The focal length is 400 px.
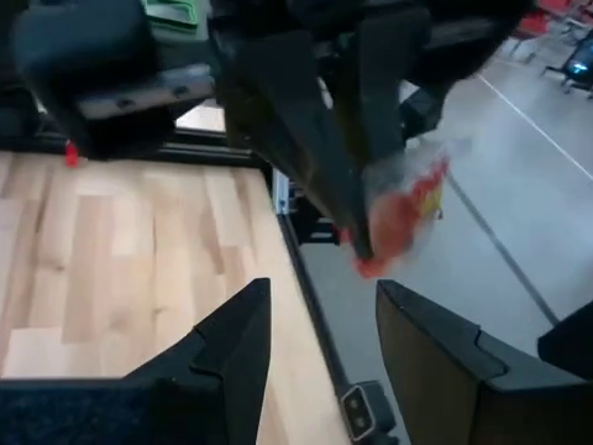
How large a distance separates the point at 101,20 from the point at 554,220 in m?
3.078

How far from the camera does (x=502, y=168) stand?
299.0cm

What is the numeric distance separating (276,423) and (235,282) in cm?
17.4

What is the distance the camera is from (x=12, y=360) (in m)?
0.361

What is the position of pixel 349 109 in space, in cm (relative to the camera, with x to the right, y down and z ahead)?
(1.9, -4.2, 14.9)

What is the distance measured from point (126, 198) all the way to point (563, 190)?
333.6 cm

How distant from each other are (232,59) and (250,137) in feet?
0.136

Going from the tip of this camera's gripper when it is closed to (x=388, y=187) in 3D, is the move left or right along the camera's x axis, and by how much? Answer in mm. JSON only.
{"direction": "right", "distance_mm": 21}

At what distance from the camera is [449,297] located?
1.864 meters

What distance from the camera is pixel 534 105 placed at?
13.363 feet

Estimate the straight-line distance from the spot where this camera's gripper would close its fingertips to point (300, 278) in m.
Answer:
0.435

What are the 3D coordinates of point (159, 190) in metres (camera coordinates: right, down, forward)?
(-0.198, -0.046, 0.577)

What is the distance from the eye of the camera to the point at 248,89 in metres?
0.136

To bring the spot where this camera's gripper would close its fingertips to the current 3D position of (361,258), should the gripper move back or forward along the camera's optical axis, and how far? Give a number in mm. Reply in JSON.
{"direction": "forward", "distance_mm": 26}

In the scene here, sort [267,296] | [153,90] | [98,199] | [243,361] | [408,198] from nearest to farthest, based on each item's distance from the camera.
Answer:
[243,361] < [267,296] < [408,198] < [153,90] < [98,199]

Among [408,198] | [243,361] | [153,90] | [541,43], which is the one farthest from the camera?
[541,43]

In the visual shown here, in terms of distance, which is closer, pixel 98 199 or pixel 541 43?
pixel 98 199

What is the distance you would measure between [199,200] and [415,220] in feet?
1.632

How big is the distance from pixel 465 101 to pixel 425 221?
4.105m

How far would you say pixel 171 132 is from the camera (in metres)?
0.170

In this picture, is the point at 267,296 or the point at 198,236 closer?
the point at 267,296

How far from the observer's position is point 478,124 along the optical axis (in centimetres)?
347.7

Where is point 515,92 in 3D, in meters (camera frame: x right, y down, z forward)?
(2.302, -1.369, 4.226)

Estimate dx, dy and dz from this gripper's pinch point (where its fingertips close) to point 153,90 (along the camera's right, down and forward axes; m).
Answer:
(-0.059, -0.067, 0.033)

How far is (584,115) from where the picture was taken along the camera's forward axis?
169.66 inches

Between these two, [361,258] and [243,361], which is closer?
[243,361]

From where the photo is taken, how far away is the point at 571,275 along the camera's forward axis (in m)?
2.260
